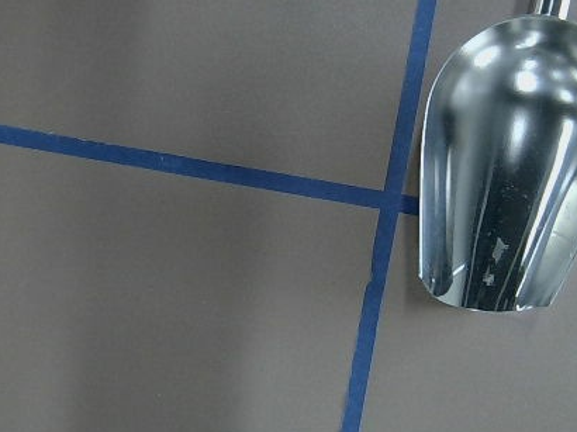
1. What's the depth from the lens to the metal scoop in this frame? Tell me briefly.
Roughly 324 mm from the viewpoint.
